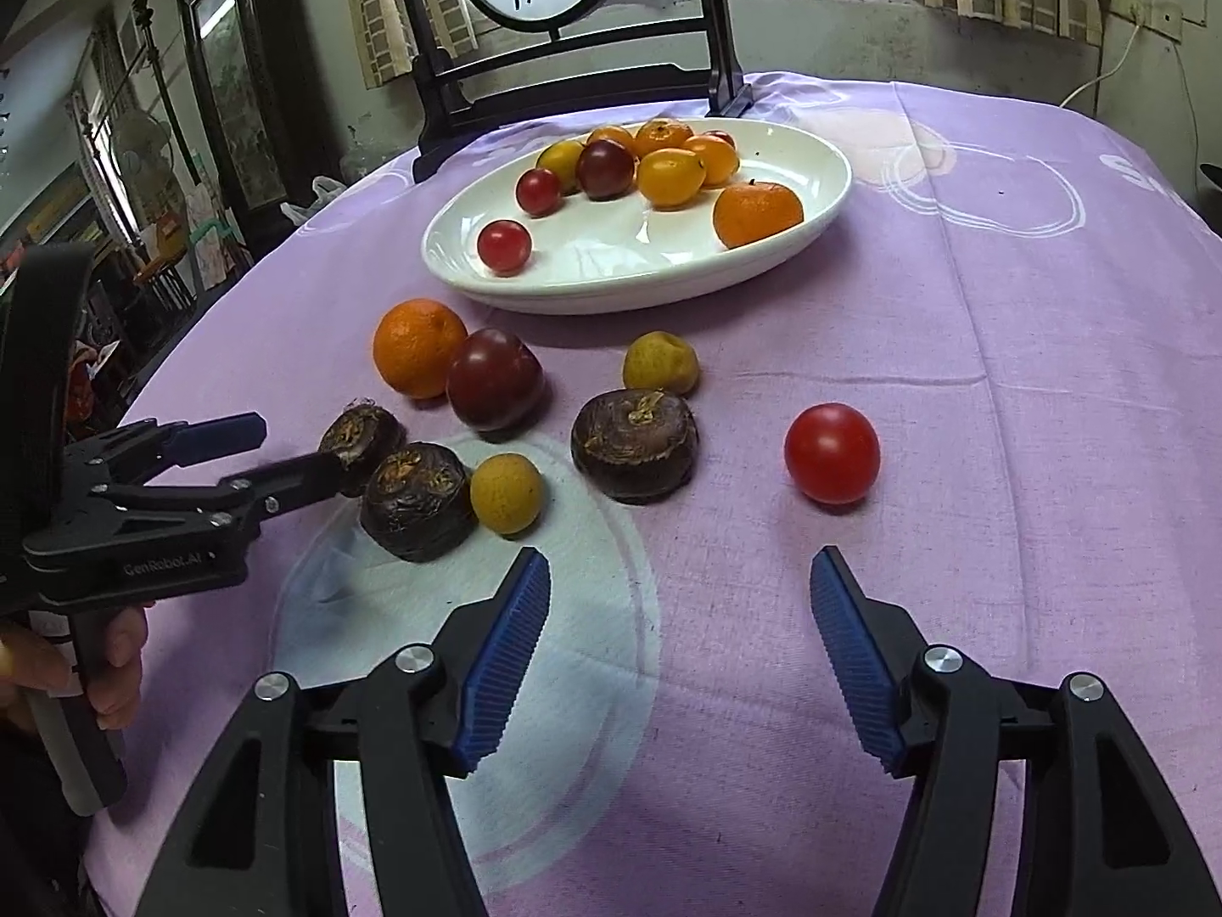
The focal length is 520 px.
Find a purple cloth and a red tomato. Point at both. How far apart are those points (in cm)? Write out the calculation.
Purple cloth: at (1119, 483), depth ≈ 13.6 cm
Red tomato: at (832, 452), depth ≈ 14.6 cm
Difference across the image ≈ 11.3 cm
Depth difference = 14.6 − 13.6 = 1.0 cm
Straight-line distance = √(difference across the image² + depth difference²) = √(11.3² + 1.0²) = 11.3 cm
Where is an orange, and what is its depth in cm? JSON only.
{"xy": [417, 341], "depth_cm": 19.8}
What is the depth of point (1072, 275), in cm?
21.2
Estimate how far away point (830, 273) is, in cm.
24.2
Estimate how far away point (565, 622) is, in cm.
14.4
